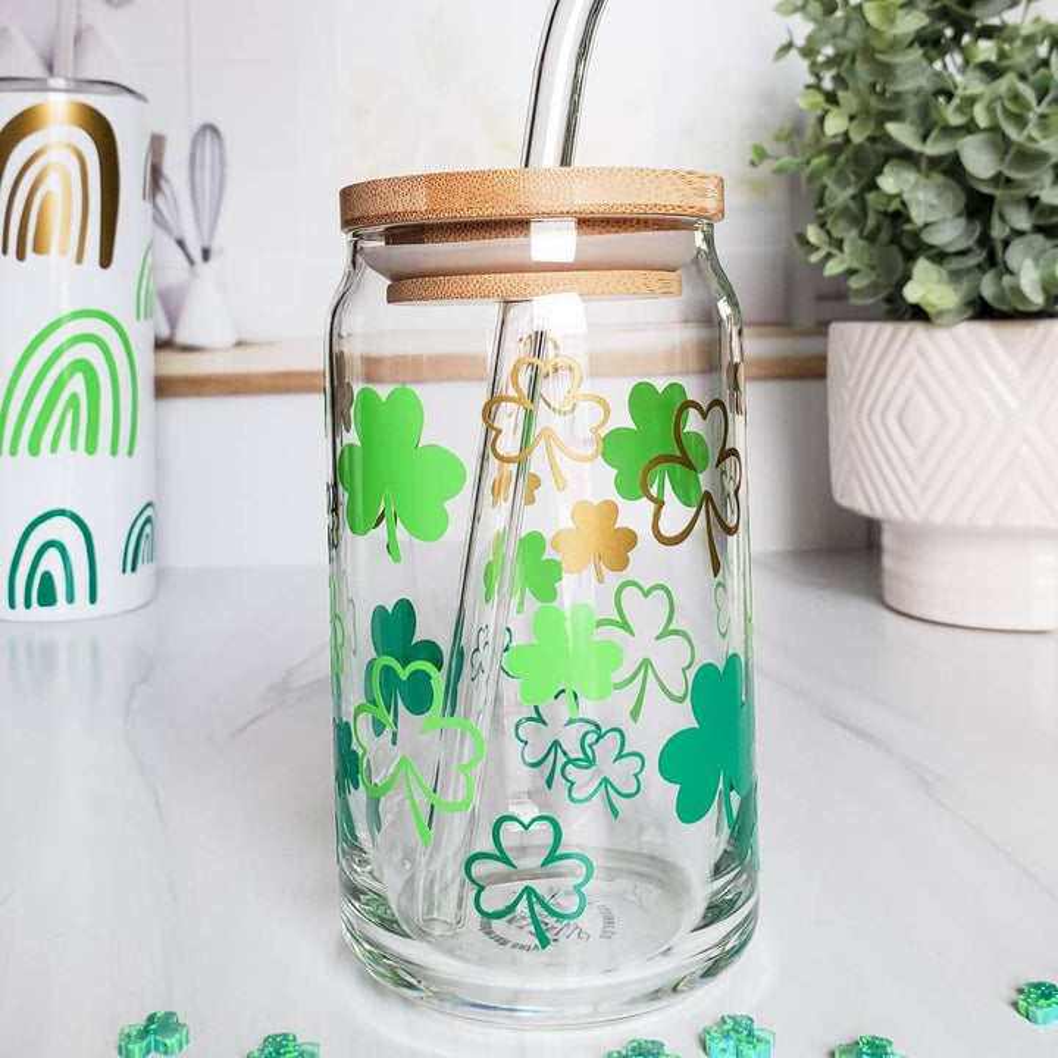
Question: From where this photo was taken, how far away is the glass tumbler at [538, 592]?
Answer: 37.5 cm

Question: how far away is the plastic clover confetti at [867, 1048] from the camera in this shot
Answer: 36.4 cm

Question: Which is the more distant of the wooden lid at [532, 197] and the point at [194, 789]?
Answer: the point at [194, 789]

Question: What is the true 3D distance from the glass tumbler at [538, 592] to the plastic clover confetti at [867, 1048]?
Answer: 9.7 cm

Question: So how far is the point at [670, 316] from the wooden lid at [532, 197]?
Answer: 3.8 cm

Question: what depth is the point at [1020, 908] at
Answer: 42.4 cm

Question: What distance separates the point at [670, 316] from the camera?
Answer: 38.1 cm

